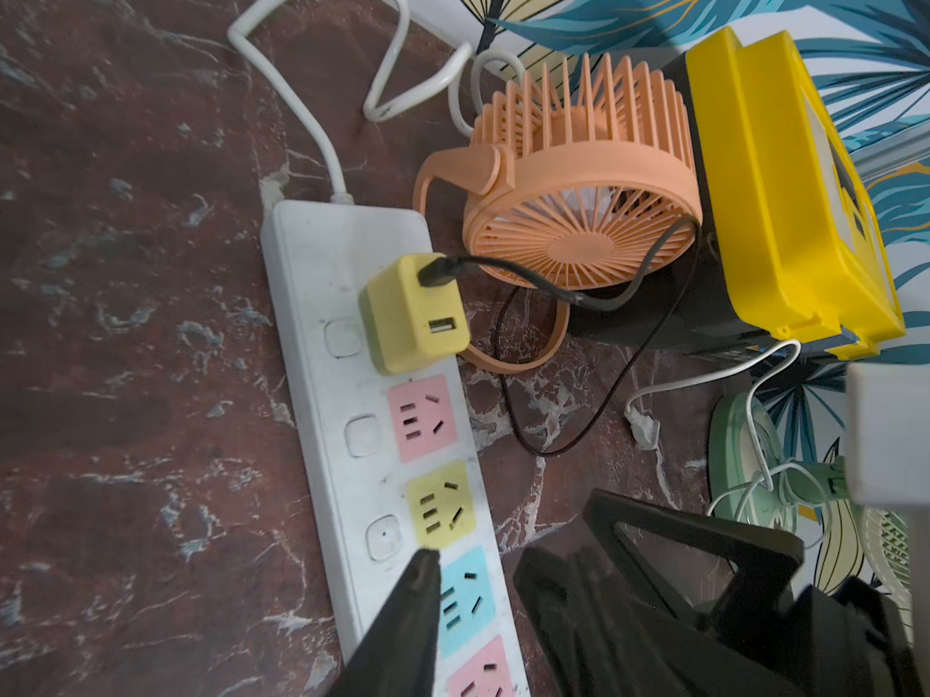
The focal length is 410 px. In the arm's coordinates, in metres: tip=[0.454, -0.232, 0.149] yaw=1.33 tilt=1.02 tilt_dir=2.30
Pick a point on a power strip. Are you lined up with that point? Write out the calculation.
Power strip: pixel (385, 430)
Where the gripper would land if lowered vertically: (334, 526)
Gap right in the picture ≈ 0.018 m
Gap up in the picture ≈ 0.037 m
Picture right, in the arm's axes = (cos(yaw), sin(yaw)) = (cos(1.33), sin(1.33)) = (0.238, 0.971)
Picture up, in the arm's axes = (-sin(yaw), cos(yaw)) = (-0.971, 0.238)
Move = gap right * picture right + gap up * picture up = 0.018 * (0.238, 0.971) + 0.037 * (-0.971, 0.238) = (-0.032, 0.026) m
New position = tip + move = (0.454, -0.232) + (-0.032, 0.026) = (0.422, -0.206) m
Length of the move = sqrt((-0.032)^2 + 0.026^2) = 0.041 m
Lined up (within 0.02 m)? 0.041 >= 0.02, so no
